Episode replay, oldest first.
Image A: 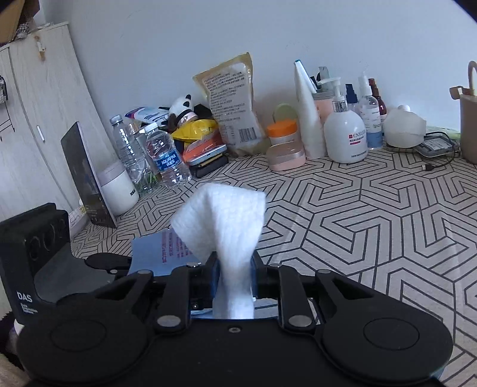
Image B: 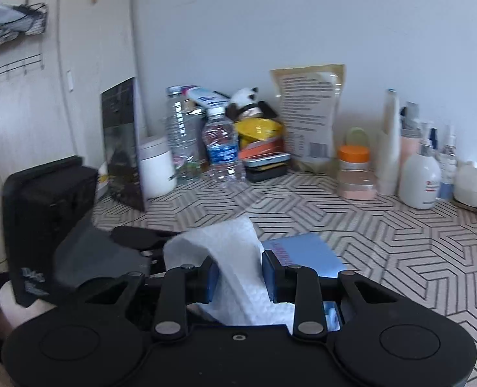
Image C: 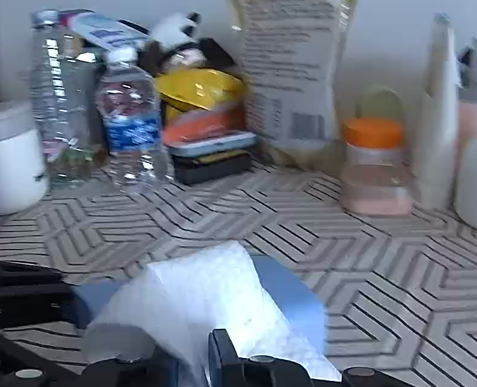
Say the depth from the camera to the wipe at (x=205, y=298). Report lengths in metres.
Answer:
0.140 metres.
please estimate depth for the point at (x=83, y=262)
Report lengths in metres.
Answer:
0.359 metres.
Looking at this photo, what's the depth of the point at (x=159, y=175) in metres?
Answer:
0.490 metres.
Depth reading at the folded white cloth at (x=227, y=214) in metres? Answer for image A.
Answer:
0.122 metres.
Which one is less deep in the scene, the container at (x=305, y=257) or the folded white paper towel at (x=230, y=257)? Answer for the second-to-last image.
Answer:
The folded white paper towel.
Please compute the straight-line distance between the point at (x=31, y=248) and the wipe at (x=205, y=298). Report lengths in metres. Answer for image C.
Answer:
0.308 metres.
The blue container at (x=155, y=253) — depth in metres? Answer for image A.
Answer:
0.187 metres.
